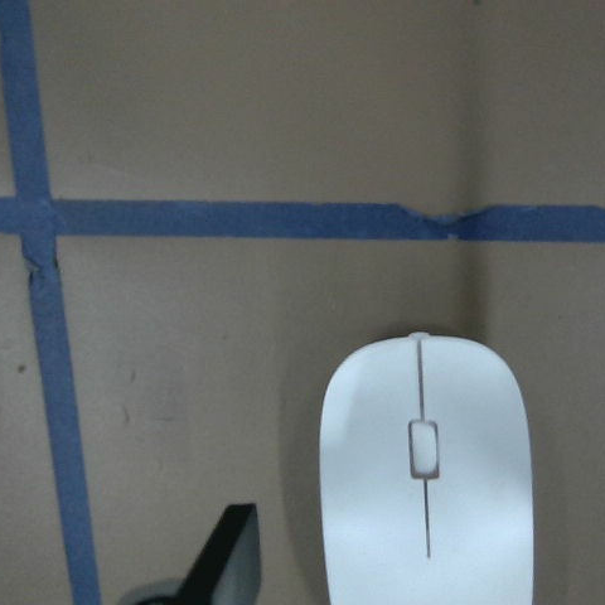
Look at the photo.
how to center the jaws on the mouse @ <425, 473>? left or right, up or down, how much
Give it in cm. Left: 0.2 cm, up: 1.3 cm.
